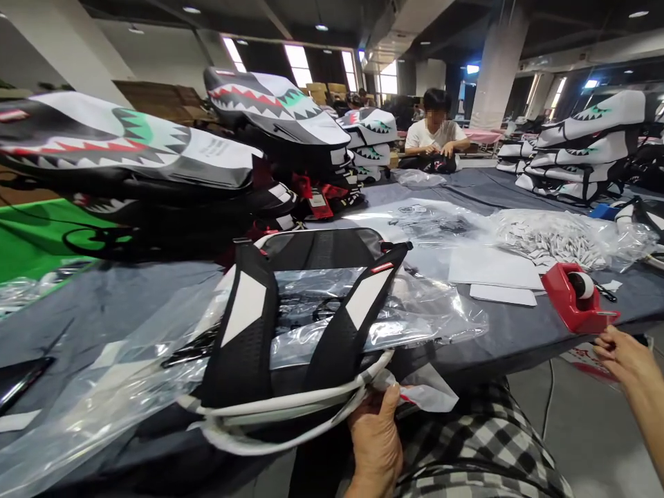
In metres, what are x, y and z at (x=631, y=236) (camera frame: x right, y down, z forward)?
(0.880, -0.058, 0.364)

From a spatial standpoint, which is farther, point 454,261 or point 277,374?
point 454,261

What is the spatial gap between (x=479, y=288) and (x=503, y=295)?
0.063 m

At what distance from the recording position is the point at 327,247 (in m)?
0.588

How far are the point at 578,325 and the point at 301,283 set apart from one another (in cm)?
59.3

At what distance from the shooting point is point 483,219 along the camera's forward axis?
0.776 metres

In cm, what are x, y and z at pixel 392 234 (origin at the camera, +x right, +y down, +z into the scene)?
(20.6, -7.3, 78.8)

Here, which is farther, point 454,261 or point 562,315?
point 454,261

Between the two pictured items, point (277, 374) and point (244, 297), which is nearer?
point (277, 374)

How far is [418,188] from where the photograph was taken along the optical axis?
1.226m

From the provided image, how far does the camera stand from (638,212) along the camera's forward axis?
448 mm

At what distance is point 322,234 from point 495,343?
53.1cm

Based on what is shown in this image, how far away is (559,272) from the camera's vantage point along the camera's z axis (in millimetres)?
364

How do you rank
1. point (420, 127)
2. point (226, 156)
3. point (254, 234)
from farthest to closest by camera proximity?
1. point (420, 127)
2. point (226, 156)
3. point (254, 234)

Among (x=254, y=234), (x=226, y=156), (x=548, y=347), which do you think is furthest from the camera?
(x=226, y=156)

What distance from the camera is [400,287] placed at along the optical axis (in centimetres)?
43.3

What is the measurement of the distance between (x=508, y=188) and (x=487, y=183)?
146 millimetres

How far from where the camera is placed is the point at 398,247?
1.725 feet

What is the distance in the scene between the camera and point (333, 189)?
39.14 inches

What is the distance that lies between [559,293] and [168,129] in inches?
47.57

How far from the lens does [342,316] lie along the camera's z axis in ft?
1.238

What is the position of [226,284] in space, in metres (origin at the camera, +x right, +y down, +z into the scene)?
(-0.183, 0.091, 0.549)

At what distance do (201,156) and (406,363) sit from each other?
944mm
